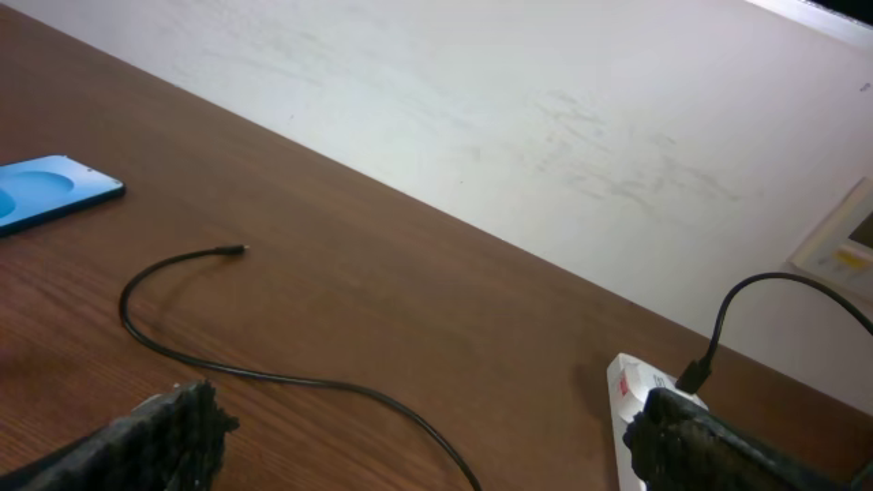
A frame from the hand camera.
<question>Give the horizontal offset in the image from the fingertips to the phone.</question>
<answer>left 12.6 inches</answer>
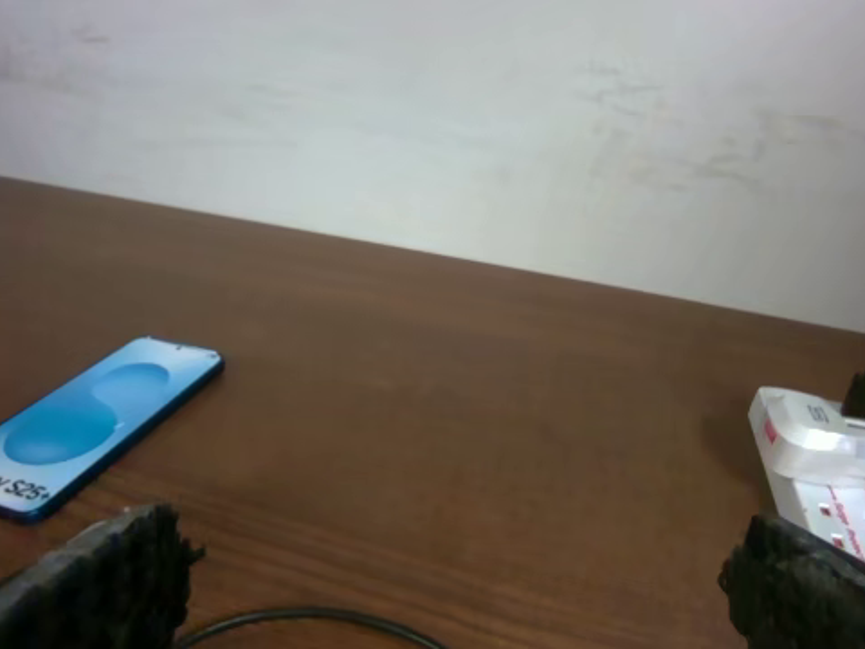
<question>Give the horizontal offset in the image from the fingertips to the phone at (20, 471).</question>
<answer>left 9.2 inches</answer>
